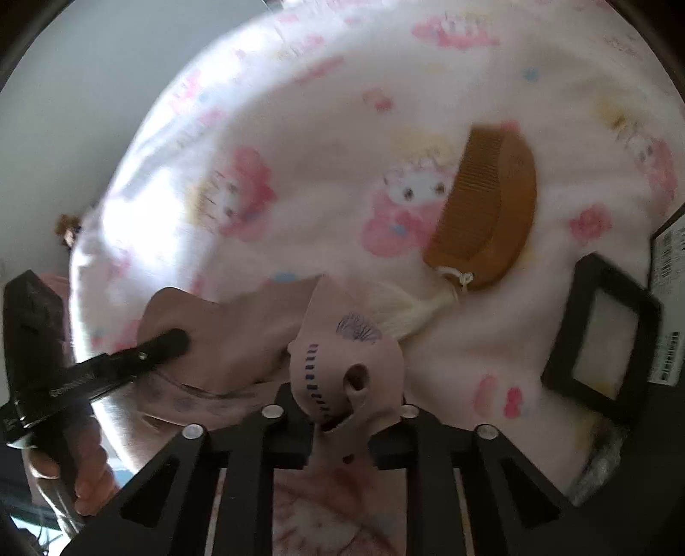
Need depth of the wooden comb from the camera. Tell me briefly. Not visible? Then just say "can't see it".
Somewhere near 12.1 centimetres.
